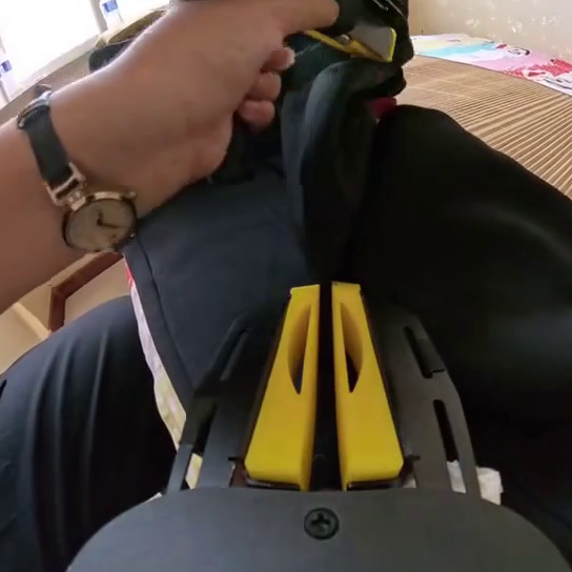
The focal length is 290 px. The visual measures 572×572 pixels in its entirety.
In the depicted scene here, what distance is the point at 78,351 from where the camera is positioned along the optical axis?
0.30 m

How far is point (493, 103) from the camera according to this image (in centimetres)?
42.2

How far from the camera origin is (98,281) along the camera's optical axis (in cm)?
168.3

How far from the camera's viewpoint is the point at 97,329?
1.073 ft

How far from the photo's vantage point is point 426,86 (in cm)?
51.8

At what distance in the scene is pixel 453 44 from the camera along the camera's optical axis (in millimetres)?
930

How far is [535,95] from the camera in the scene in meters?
0.45

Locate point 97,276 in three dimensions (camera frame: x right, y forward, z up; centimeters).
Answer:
(-122.8, 171.9, 7.1)

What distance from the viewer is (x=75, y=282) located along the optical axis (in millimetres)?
1670

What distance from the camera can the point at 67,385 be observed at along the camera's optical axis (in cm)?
26.6
